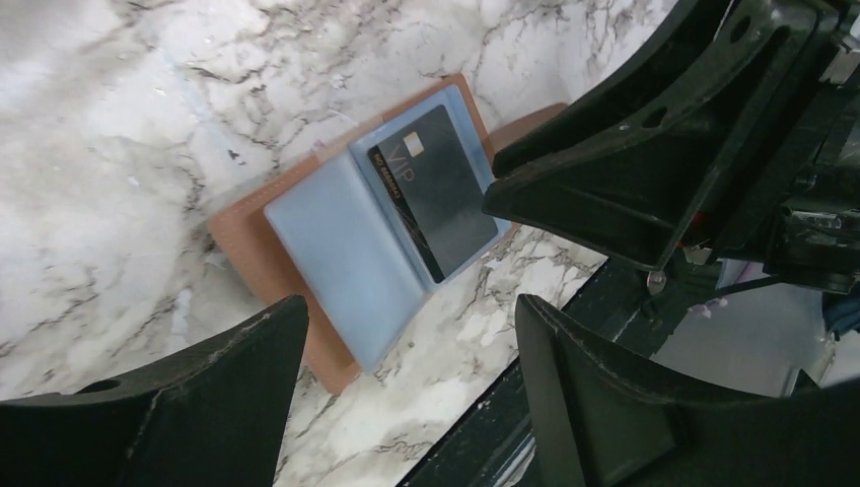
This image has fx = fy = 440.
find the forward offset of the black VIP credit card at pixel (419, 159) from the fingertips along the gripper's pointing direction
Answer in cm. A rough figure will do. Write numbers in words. ten centimetres
